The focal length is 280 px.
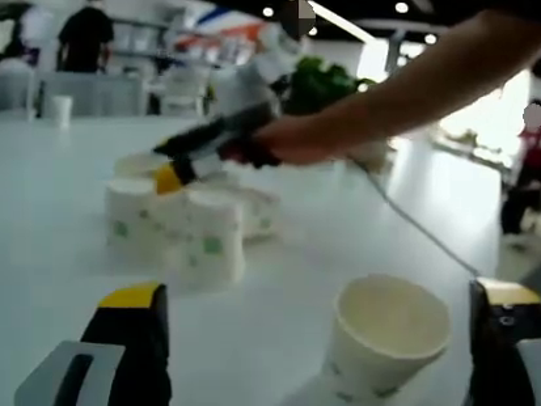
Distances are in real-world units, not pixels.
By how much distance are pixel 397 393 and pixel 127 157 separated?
37.2 cm

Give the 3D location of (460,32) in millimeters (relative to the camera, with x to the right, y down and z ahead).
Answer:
(190, -171, 195)

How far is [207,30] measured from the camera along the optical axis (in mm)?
4532

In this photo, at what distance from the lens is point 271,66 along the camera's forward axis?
0.928 feet

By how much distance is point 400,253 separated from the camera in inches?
14.54

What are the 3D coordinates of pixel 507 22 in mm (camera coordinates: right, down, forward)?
(232, -174, 157)

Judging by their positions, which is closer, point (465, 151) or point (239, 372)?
point (239, 372)

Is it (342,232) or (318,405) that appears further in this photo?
(342,232)

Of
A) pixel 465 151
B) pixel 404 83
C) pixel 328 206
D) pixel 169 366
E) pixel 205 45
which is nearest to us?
pixel 169 366

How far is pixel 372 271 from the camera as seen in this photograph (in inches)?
12.73

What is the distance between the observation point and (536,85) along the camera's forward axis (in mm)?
2871

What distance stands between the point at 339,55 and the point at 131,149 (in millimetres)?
5723

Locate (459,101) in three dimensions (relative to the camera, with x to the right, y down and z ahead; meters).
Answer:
(0.190, -0.100, 0.223)

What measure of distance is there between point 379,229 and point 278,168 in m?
0.312

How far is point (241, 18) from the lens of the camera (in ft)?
15.725

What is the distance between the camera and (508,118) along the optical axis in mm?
3415

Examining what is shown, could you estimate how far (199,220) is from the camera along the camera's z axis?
0.799 ft

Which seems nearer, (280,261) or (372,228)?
(280,261)

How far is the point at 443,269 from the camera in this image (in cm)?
33.5

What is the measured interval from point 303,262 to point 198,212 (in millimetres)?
146

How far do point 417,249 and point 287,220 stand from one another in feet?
0.677

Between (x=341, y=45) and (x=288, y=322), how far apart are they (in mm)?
6118

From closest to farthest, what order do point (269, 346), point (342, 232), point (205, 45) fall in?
point (269, 346), point (342, 232), point (205, 45)
